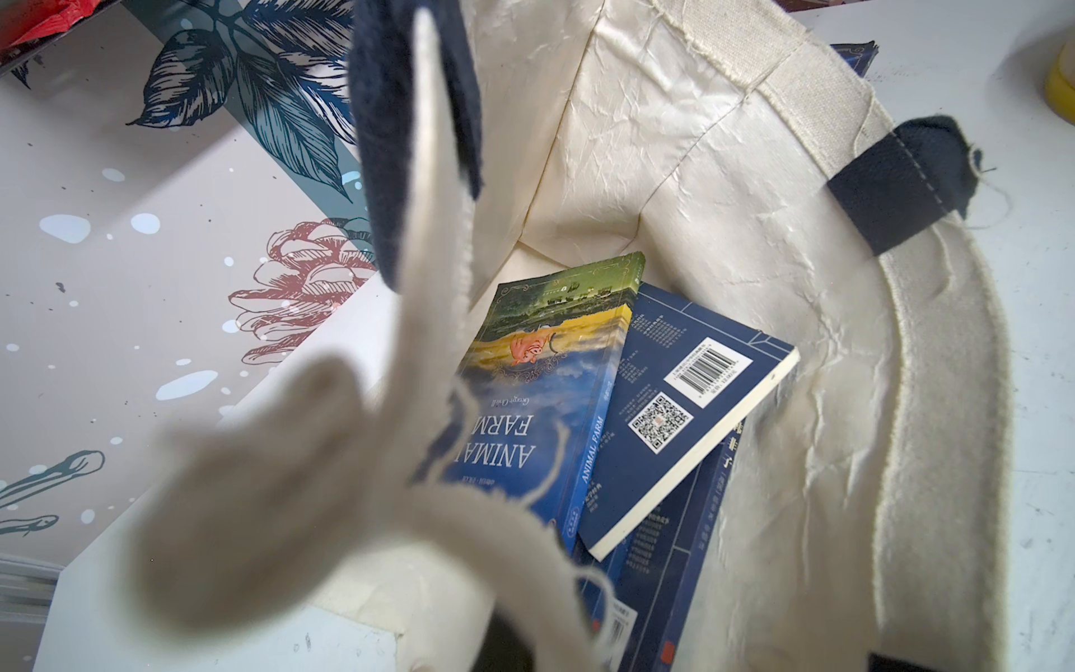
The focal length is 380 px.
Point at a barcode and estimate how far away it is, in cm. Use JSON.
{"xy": [708, 372], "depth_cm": 19.8}
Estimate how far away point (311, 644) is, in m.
0.270
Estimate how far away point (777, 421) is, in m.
0.183
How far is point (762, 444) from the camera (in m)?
0.182
